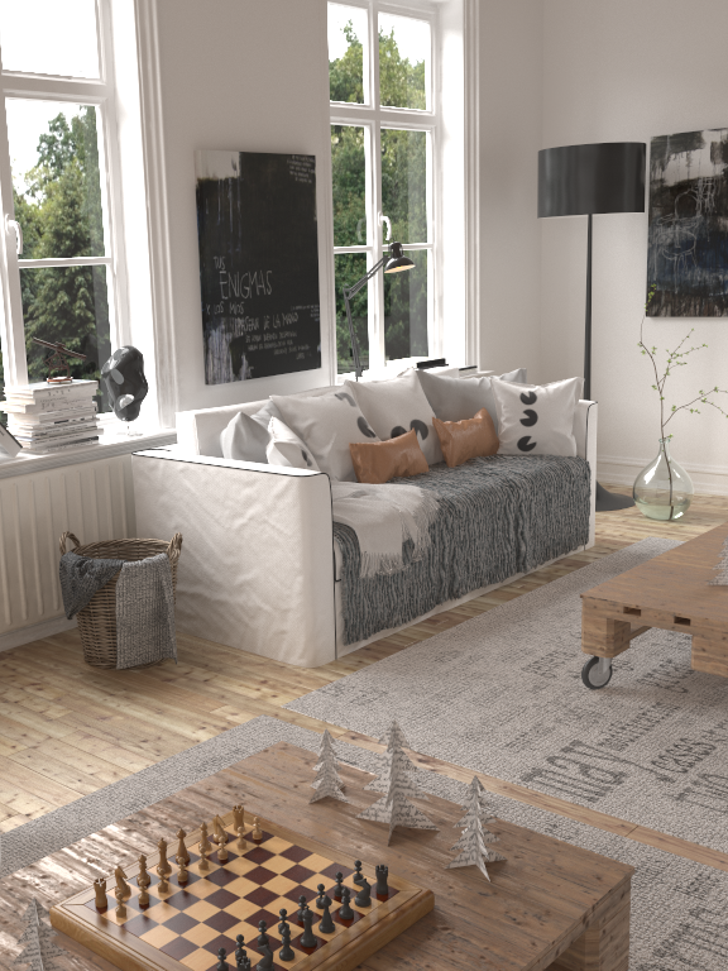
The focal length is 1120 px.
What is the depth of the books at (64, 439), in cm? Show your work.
Edges: (18, 442), (103, 430)
Physical size ≈ 31.1 cm
Size in pixels = √((103 - 18)² + (442 - 430)²) = 86 px
Depth = focal length × physical size / size in pixels = 1120 × 31.1 / 86 = 405.0 cm
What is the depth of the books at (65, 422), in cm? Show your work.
Edges: (7, 422), (95, 421)
Physical size ≈ 32.0 cm
Size in pixels = √((95 - 7)² + (422 - 421)²) = 88 px
Depth = focal length × physical size / size in pixels = 1120 × 32.0 / 88 = 407.3 cm
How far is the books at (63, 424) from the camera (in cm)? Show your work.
Edges: (19, 427), (97, 421)
Physical size ≈ 28.7 cm
Size in pixels = √((97 - 19)² + (427 - 421)²) = 78 px
Depth = focal length × physical size / size in pixels = 1120 × 28.7 / 78 = 412.1 cm
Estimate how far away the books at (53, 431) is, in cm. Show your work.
Edges: (11, 434), (98, 427)
Physical size ≈ 31.9 cm
Size in pixels = √((98 - 11)² + (434 - 427)²) = 87 px
Depth = focal length × physical size / size in pixels = 1120 × 31.9 / 87 = 410.7 cm
